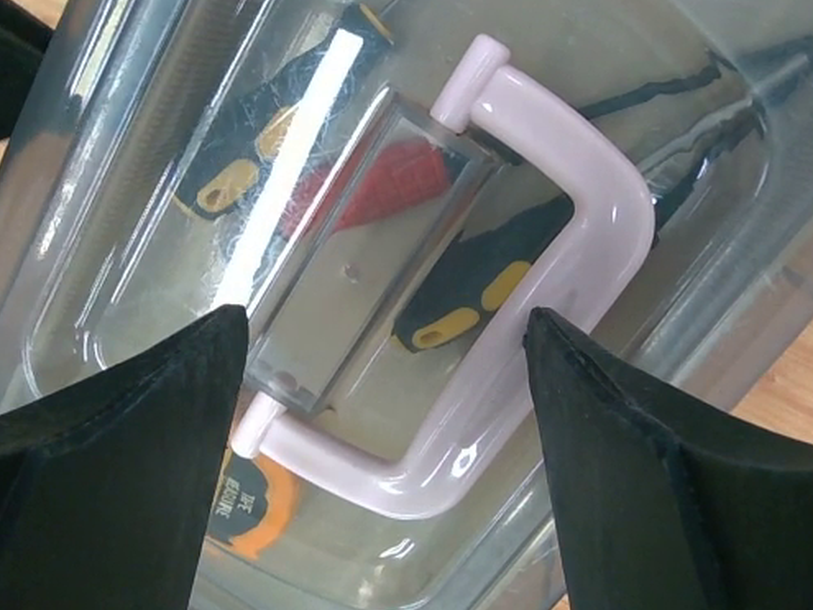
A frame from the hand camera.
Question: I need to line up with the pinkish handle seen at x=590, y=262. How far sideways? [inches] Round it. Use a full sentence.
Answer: Measured sideways from the fingers, the position of the pinkish handle seen at x=590, y=262 is 2 inches to the right.

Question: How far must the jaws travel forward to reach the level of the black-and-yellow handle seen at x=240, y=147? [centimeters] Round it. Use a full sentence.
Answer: Moving straight along its axis, the tool tip reaches the level of the black-and-yellow handle seen at x=240, y=147 after 5 centimeters.

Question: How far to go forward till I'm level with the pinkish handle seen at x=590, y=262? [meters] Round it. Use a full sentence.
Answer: Only counting the approach direction, the pinkish handle seen at x=590, y=262 is forward of the fingertip plane by 0.01 meters.

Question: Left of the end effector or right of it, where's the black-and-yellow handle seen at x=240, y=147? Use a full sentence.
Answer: To center on the black-and-yellow handle seen at x=240, y=147, the arm must translate left.

